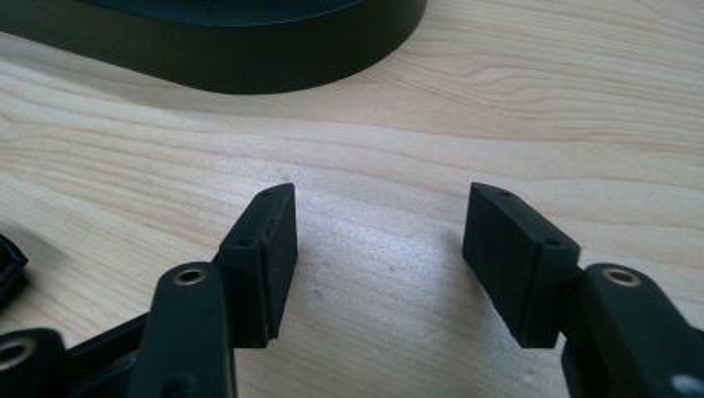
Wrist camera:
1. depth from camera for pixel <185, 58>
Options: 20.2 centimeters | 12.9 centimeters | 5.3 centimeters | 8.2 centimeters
12.9 centimeters
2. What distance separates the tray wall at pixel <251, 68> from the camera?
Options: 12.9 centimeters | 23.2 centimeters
12.9 centimeters
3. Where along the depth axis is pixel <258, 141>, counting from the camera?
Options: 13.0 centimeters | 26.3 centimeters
13.0 centimeters
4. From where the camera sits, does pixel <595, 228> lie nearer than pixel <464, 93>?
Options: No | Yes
Yes
